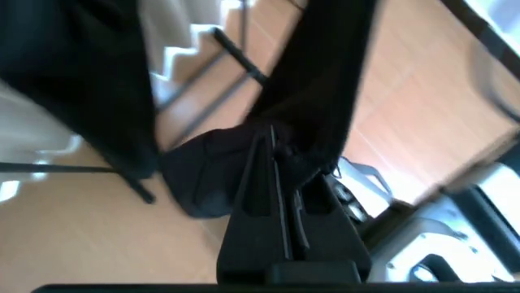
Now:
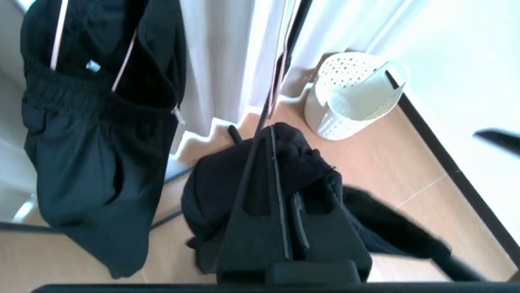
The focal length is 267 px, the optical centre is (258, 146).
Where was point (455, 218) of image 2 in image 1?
[471, 68]
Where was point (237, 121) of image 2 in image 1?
[220, 22]
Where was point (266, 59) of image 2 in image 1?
out of view
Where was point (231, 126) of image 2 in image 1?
[216, 29]
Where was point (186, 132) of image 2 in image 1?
[167, 48]
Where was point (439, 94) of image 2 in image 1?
out of view
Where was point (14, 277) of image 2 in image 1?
[60, 224]
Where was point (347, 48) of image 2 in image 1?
out of view
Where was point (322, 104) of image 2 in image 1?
out of view
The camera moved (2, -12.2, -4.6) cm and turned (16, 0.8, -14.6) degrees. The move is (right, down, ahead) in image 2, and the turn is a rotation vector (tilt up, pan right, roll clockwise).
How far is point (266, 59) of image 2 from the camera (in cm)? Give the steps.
In image 1: out of view, so can't triangulate
Depth by eye ≈ 108.2 cm
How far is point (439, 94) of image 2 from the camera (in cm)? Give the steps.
In image 1: out of view, so can't triangulate
Depth by eye ≈ 137.8 cm
